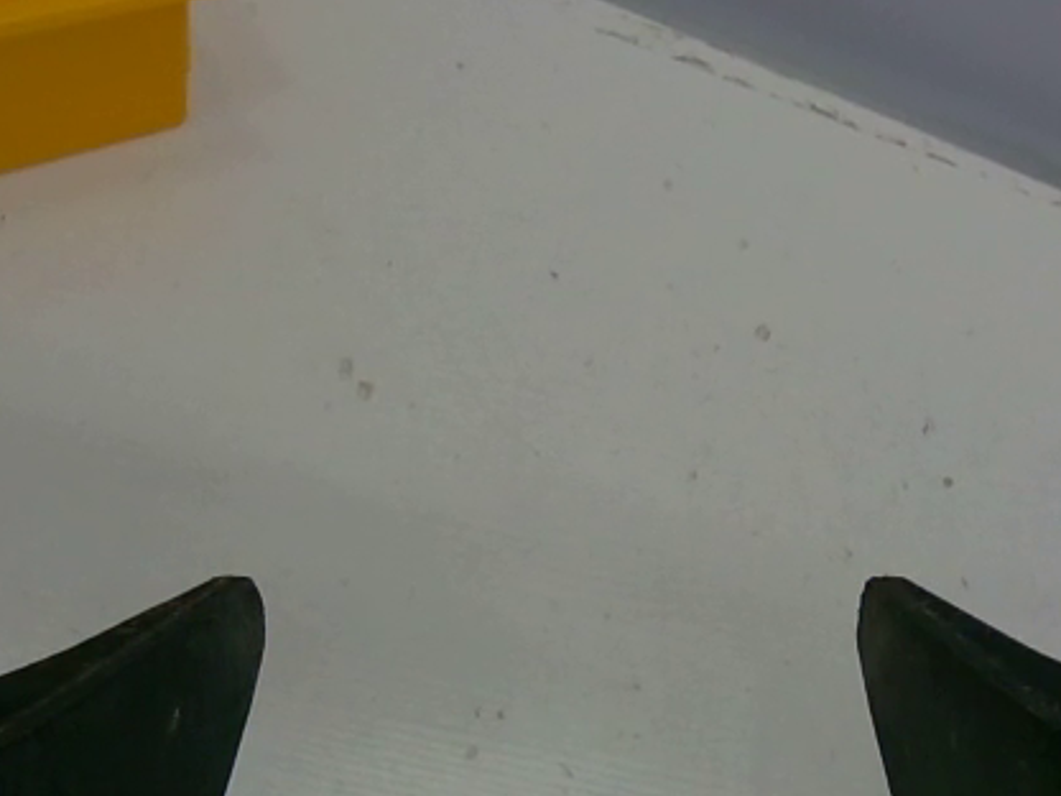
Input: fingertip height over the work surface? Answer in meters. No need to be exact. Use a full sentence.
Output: The fingertips are 0.20 meters off the work surface.
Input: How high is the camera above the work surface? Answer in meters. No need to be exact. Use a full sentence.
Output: The lens's height over the work surface is 0.34 meters.
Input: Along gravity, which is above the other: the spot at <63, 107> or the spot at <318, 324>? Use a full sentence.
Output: The one that's higher is the spot at <63, 107>.
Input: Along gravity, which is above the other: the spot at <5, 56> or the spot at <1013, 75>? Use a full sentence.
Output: Of the spot at <5, 56> and the spot at <1013, 75>, the spot at <5, 56> is higher.
